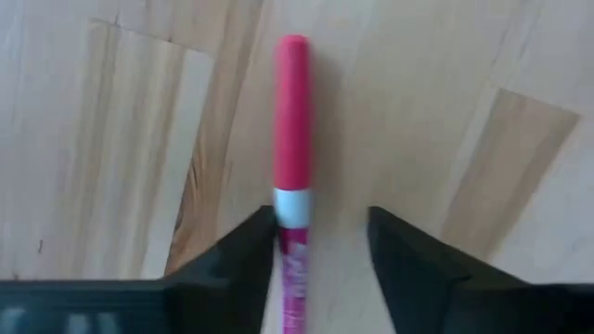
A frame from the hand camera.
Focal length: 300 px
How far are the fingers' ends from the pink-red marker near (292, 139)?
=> 49 mm
